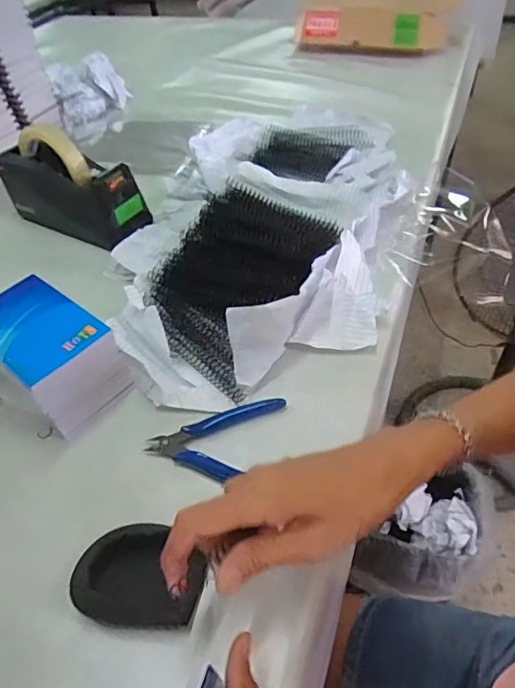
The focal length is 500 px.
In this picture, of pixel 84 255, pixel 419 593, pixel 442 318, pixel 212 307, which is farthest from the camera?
pixel 442 318

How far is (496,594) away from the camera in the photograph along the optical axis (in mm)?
1032

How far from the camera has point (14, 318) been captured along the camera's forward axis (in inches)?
17.44

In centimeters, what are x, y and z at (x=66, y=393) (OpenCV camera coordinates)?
(-15.7, 4.1, 41.3)

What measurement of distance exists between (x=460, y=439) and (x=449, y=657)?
26.6cm

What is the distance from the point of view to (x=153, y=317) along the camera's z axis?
501 mm

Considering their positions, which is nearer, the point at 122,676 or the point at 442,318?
the point at 122,676

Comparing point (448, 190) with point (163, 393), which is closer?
point (163, 393)

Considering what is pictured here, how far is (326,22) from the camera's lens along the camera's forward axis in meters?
0.987

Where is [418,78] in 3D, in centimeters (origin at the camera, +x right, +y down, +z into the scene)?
(30.8, -51.0, 95.3)

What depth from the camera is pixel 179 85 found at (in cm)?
95.8

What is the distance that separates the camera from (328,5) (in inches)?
39.67

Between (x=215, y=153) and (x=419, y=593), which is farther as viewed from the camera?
(x=419, y=593)

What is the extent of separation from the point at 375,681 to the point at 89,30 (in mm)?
1502

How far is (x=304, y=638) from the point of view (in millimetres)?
325

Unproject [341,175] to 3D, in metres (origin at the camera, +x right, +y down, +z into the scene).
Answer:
(0.106, -0.212, 0.627)

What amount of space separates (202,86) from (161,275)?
0.578 metres

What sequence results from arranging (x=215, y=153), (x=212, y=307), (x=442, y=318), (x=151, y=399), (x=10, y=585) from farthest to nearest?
1. (x=442, y=318)
2. (x=215, y=153)
3. (x=212, y=307)
4. (x=151, y=399)
5. (x=10, y=585)

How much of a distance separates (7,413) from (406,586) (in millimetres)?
674

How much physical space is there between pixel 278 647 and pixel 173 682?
2.68 inches

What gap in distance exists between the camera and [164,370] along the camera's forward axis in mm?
480

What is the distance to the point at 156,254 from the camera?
1.935ft

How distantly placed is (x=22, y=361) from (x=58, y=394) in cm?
4.0
